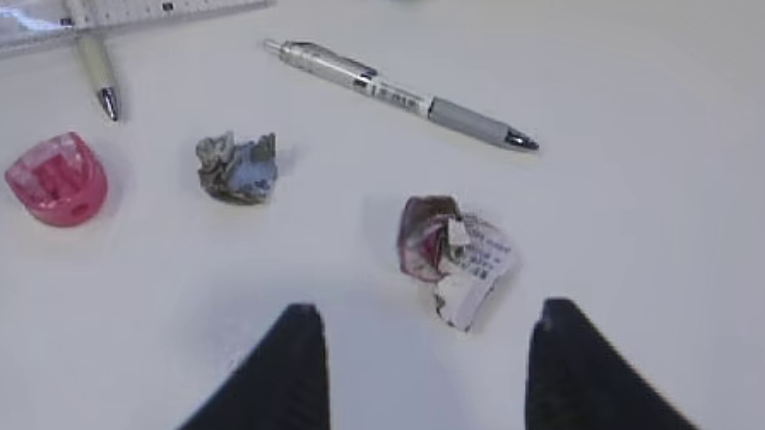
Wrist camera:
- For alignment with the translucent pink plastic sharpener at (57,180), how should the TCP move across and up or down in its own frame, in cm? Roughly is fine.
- left: 16 centimeters; down: 10 centimeters
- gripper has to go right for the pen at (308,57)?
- nope
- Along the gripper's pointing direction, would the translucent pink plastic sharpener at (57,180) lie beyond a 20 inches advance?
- nope
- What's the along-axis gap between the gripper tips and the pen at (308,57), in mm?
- around 306 millimeters
